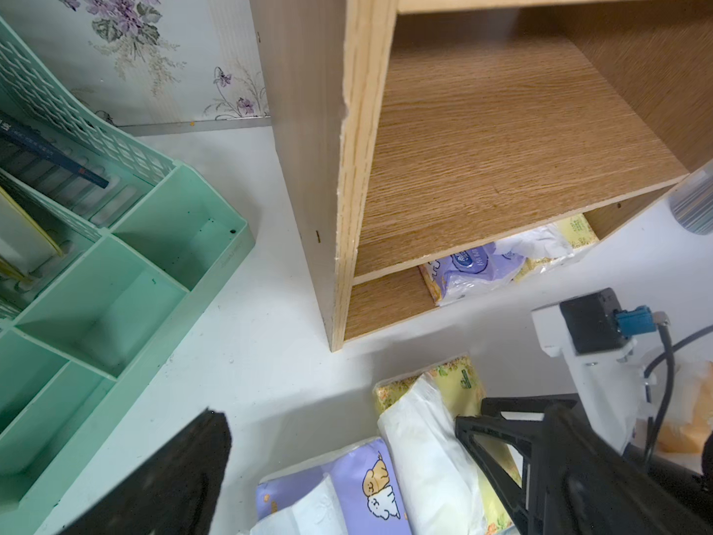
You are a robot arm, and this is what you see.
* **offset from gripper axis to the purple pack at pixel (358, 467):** left: 22 millimeters, down: 168 millimeters
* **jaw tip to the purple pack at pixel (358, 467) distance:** 190 millimeters
